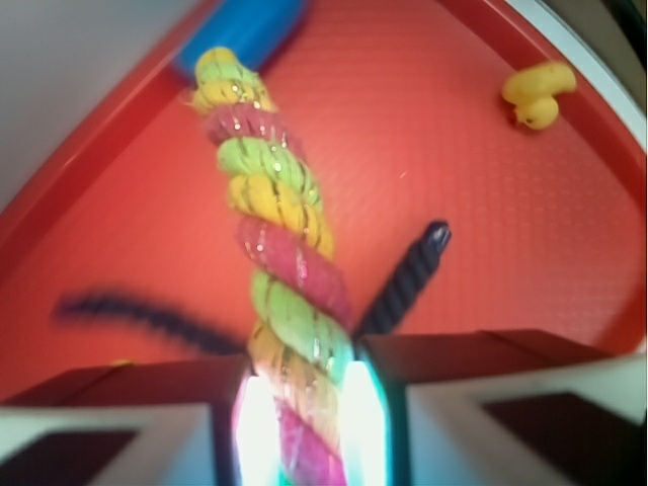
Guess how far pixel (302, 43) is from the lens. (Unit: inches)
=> 7.5 in.
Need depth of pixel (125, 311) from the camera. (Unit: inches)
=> 7.5 in.
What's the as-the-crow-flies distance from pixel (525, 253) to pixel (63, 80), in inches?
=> 10.8 in.
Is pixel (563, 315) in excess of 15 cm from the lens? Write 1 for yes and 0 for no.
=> 1
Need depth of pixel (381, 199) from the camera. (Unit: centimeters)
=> 18.9 cm.
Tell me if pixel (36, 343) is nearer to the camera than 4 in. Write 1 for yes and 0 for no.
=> 0
